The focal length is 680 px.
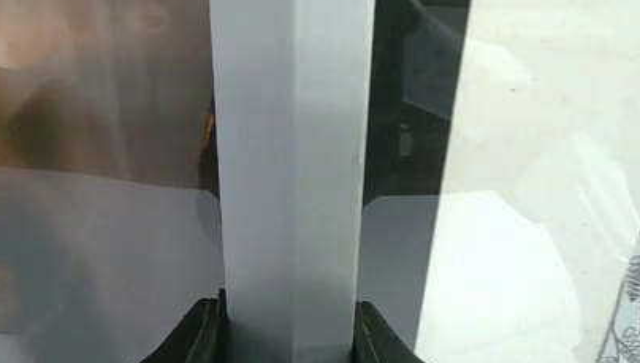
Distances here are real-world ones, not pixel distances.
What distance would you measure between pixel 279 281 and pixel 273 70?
1.46 inches

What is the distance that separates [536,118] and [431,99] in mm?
24

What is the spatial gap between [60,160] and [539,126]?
4.30 inches

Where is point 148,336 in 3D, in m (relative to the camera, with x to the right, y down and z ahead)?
(-0.047, 0.042, 0.181)

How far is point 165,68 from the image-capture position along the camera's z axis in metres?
0.146

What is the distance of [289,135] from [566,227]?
0.093 meters

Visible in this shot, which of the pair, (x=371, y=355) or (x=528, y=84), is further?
(x=528, y=84)

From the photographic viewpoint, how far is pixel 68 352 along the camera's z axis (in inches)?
7.21

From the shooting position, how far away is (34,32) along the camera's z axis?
0.461 feet

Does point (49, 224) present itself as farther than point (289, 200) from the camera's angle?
Yes

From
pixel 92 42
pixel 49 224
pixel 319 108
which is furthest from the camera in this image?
pixel 49 224

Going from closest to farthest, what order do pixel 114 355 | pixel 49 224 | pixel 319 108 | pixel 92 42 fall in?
1. pixel 319 108
2. pixel 92 42
3. pixel 49 224
4. pixel 114 355

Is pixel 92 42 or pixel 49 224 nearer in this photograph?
pixel 92 42

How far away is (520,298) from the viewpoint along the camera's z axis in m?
0.180

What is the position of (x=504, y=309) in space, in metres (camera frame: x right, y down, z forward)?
(0.049, 0.034, 0.181)

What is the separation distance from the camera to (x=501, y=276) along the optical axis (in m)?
0.176

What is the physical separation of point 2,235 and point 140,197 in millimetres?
37

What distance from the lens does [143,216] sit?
16.3 cm

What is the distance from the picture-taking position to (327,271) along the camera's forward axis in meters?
0.117

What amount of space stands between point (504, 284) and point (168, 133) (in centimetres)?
9.3

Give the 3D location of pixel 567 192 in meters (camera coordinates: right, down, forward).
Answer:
(0.059, 0.003, 0.165)

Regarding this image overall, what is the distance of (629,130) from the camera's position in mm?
158

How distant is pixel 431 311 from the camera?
0.594 ft
